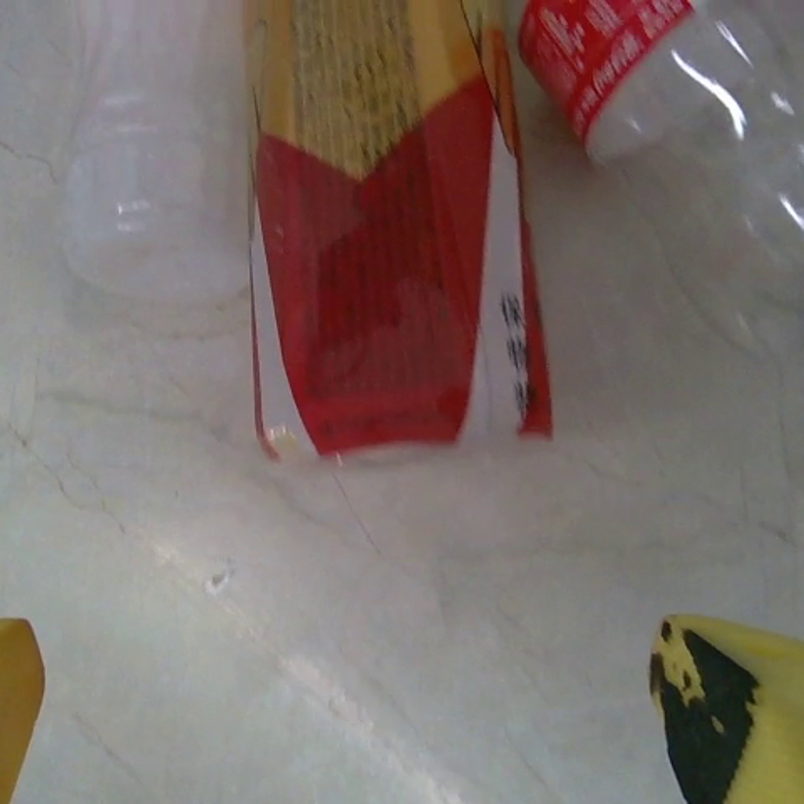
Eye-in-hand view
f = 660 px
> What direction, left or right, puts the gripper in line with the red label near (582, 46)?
In the photo, the red label near (582, 46) is found to the right of the gripper.
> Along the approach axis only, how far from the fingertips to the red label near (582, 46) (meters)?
The fingertips would draw level with the red label near (582, 46) after a forward move of 0.094 m.
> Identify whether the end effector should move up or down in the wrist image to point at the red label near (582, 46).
In the gripper's camera frame, the direction toward the red label near (582, 46) is up.
